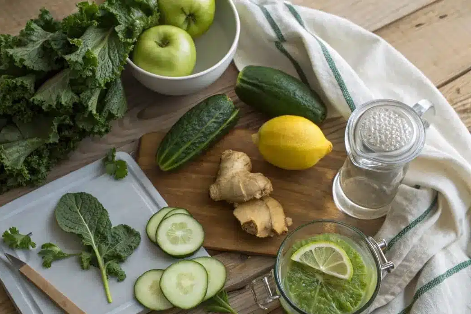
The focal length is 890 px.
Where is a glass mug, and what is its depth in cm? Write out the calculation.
Location: (284, 262)
Opposite edges: (256, 303), (385, 246)
Size in pixels = √((385 - 256)² + (303 - 246)²) = 141 px
Real size ≈ 15.1 cm
Depth = focal length · real size / size in pixels = 890 · 15.1 / 141 = 95.3 cm
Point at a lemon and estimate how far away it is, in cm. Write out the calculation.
Location: (292, 142)
Opposite edges: (252, 137), (331, 148)
Size in pixels = √((331 - 252)² + (148 - 137)²) = 80 px
Real size ≈ 9.0 cm
Depth = focal length · real size / size in pixels = 890 · 9.0 / 80 = 100.1 cm
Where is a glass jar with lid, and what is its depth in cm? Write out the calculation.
Location: (378, 155)
Opposite edges: (349, 214), (403, 103)
Size in pixels = √((403 - 349)² + (214 - 103)²) = 123 px
Real size ≈ 13.2 cm
Depth = focal length · real size / size in pixels = 890 · 13.2 / 123 = 95.5 cm
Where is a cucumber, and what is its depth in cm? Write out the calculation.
Location: (279, 94)
Opposite edges: (237, 78), (325, 112)
Size in pixels = √((325 - 237)² + (112 - 78)²) = 94 px
Real size ≈ 11.0 cm
Depth = focal length · real size / size in pixels = 890 · 11.0 / 94 = 104.1 cm
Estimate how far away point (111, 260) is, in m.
0.998
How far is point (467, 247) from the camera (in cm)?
100.9
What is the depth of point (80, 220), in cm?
101.2
